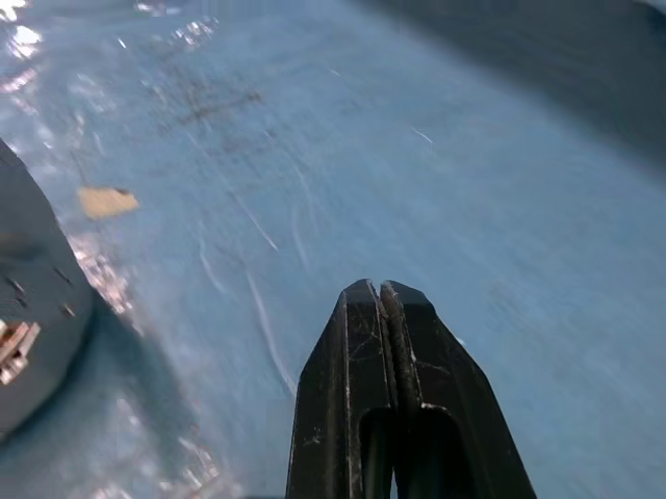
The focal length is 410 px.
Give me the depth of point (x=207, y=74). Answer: Maybe 31.3 cm.
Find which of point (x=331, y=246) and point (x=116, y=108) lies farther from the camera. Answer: Point (x=116, y=108).
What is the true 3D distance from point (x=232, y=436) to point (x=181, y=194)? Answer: Approximately 13.2 cm.
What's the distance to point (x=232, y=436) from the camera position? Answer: Roughly 14.8 cm from the viewpoint.
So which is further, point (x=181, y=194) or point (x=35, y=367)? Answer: Looks like point (x=181, y=194).
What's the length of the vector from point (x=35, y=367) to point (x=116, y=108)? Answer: Looks like 20.3 cm.
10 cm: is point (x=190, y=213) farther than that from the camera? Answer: yep
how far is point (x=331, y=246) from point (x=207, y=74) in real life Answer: That's roughly 19.7 cm.
